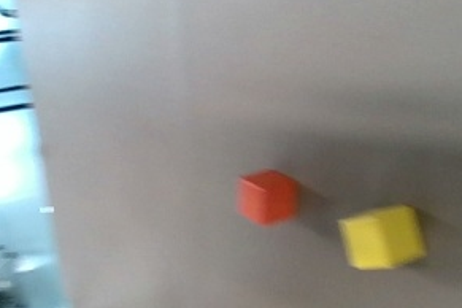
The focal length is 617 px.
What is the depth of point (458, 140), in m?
0.536
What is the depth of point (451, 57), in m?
0.523
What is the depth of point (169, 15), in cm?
89.8
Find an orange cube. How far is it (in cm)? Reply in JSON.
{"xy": [267, 197], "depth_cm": 73.2}
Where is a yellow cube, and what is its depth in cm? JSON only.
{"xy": [383, 238], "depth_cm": 58.2}
